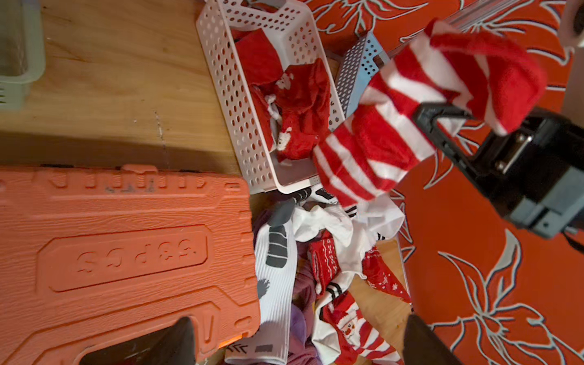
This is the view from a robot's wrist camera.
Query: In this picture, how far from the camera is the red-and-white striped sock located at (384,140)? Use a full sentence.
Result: Seen from the camera, the red-and-white striped sock located at (384,140) lies at a depth of 22.2 cm.
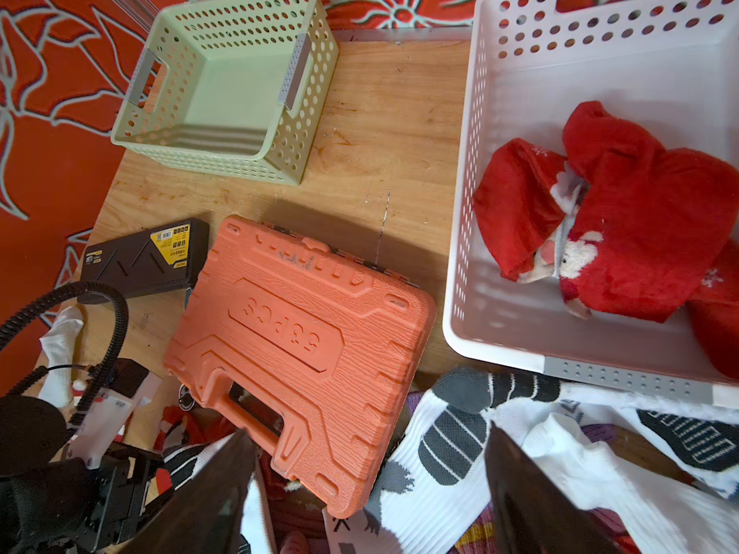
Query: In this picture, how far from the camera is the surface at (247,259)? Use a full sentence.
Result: Seen from the camera, the surface at (247,259) lies at a depth of 34.1 cm.
